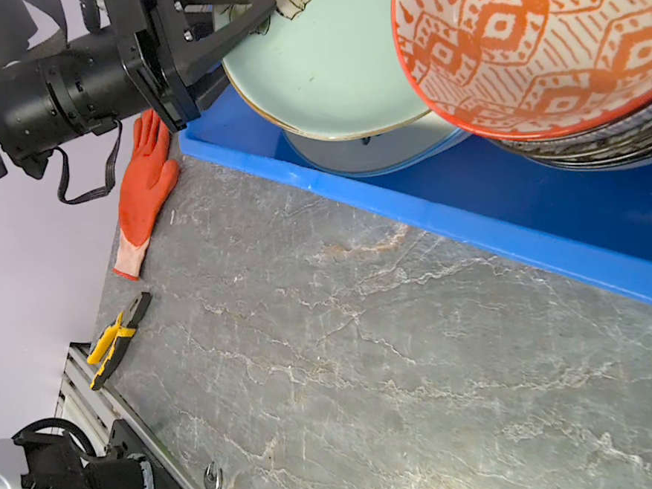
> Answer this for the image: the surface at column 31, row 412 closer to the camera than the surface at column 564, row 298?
no
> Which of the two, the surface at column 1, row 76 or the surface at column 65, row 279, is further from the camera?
the surface at column 65, row 279
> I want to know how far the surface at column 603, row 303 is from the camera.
10.7 inches
